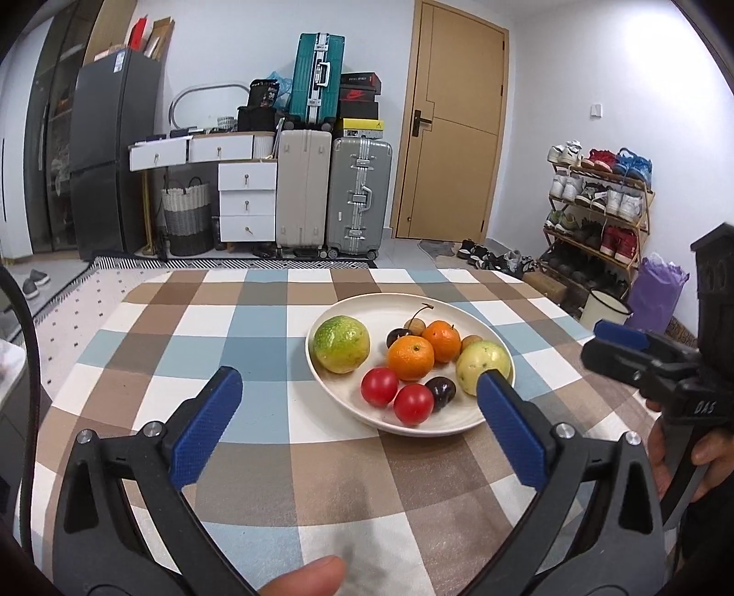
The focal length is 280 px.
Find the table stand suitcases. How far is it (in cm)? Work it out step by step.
Position in the image: (334, 196)
Opposite edges: (328, 195), (387, 200)
Span in the image = sqrt((387 - 328)**2 + (200 - 195)**2) = 59 px
Real span ~ 35.2 cm
Distance from the camera = focal length * real span / span in the image = 280 * 35.2 / 59 = 167.1 cm
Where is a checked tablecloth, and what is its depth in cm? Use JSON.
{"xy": [293, 458], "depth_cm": 16.4}
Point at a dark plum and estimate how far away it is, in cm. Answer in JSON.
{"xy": [440, 388], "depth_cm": 20.5}
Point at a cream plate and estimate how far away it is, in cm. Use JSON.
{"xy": [404, 303], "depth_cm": 33.6}
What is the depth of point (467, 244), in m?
2.053
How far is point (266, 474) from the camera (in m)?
0.149
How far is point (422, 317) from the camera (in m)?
0.330
